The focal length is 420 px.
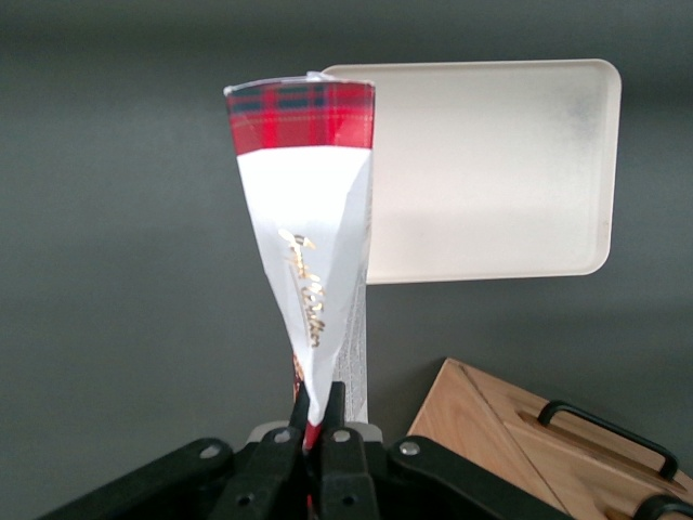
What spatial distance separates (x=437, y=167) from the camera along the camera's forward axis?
1.722 feet

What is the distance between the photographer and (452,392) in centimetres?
50.8

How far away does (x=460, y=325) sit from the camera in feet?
1.852

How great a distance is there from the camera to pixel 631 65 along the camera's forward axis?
1.671 ft

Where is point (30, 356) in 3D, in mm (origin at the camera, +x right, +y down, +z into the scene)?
(-429, 123, 562)

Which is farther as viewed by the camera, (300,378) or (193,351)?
(193,351)

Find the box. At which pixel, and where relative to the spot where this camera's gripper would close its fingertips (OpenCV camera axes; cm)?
(310,233), offset (0.1, -6.2, -4.0)

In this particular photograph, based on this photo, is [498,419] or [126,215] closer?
[498,419]

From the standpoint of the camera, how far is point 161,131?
513 mm

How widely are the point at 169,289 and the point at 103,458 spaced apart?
0.271 m

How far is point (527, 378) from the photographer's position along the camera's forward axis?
58.0 cm

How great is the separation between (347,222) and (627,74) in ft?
1.840

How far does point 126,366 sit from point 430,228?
0.448m

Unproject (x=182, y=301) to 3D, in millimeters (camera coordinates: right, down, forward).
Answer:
(-220, 47, 552)

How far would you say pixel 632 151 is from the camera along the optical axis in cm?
52.7

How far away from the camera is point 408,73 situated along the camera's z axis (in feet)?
1.655

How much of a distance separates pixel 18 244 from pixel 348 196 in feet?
1.930

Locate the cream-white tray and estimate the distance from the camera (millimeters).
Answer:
[488, 173], 528 millimeters

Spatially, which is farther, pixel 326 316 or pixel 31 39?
pixel 31 39
